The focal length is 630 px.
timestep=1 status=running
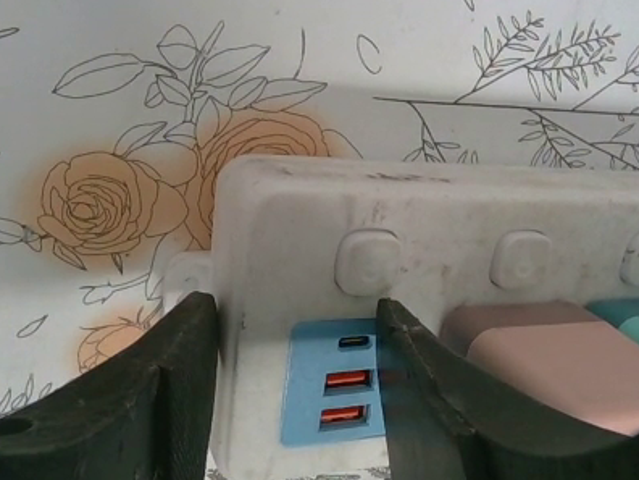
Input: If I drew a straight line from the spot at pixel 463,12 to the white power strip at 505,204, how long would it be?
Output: ~5.3 cm
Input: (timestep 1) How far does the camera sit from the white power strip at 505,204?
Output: ~15.5 cm
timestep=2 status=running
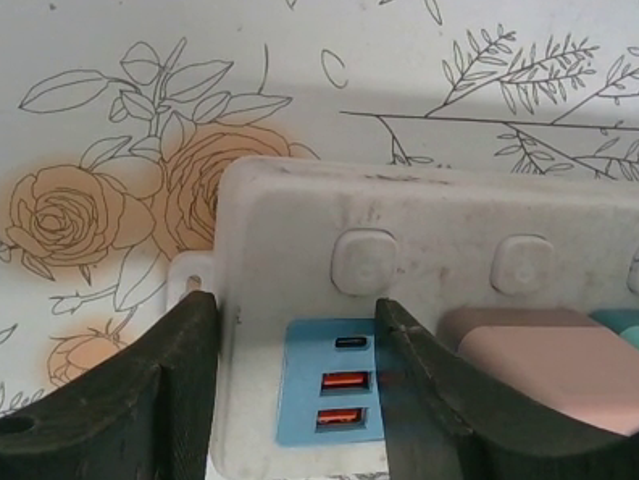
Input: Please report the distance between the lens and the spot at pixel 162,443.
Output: ~8.4 cm
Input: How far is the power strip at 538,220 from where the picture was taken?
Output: ~15.7 cm
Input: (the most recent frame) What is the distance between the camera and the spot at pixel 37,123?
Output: ~14.5 cm
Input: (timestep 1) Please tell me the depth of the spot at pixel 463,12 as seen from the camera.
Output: ~16.6 cm
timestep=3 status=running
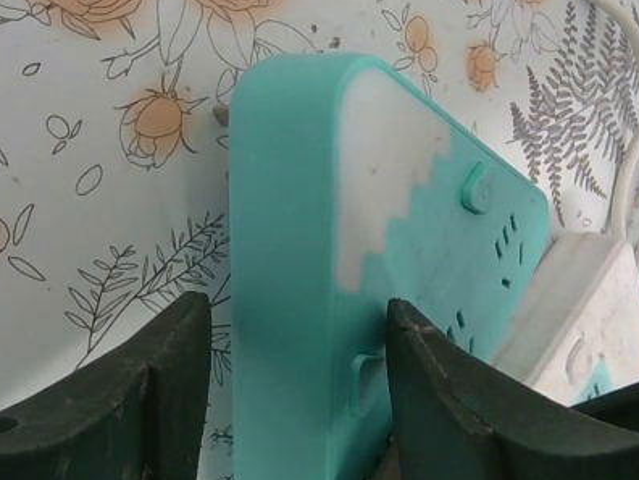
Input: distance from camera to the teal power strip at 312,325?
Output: ~13.6 cm
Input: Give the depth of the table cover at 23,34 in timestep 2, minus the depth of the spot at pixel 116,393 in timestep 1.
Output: 5.2 cm
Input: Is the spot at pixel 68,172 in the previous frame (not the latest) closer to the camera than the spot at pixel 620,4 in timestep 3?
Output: yes
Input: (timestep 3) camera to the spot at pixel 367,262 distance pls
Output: ~14.1 cm
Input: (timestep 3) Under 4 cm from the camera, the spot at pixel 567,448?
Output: no
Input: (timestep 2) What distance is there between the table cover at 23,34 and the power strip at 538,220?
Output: ~12.9 cm
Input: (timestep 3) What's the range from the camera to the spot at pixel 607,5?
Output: ~29.8 cm
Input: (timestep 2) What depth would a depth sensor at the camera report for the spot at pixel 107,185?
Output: ~15.4 cm
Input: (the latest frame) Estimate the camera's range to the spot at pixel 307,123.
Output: ~12.8 cm
